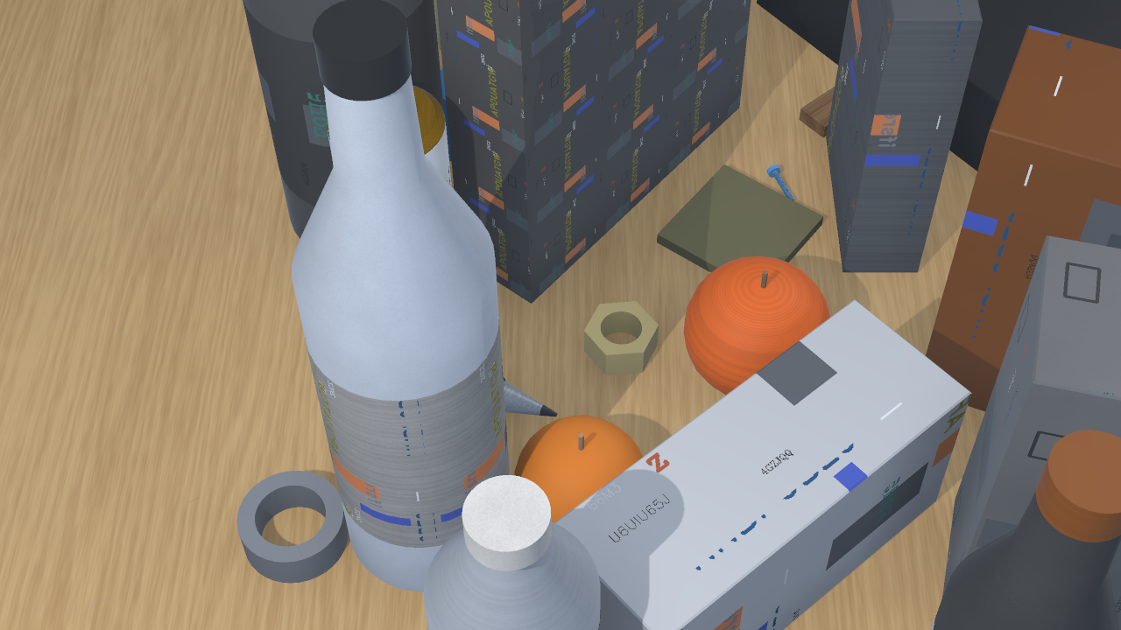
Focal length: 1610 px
**Distance to the bolt at pixel (775, 173) exceeds distance to the spot at (743, 287) by how much?**
around 4.9 inches

**Estimate depth: the tile at pixel (738, 223).**
around 33.4 inches

**What distance is the box at pixel (895, 124) from the camera at?**
around 29.5 inches

**How far is the box at pixel (895, 124) to the bolt at pixel (775, 173)?**
around 5.1 inches

**Which of the spot at (729, 99) and the spot at (603, 497) is at the greater distance from the camera?**
the spot at (729, 99)

**What's the distance to the spot at (345, 328) from the camera position?**
around 22.7 inches

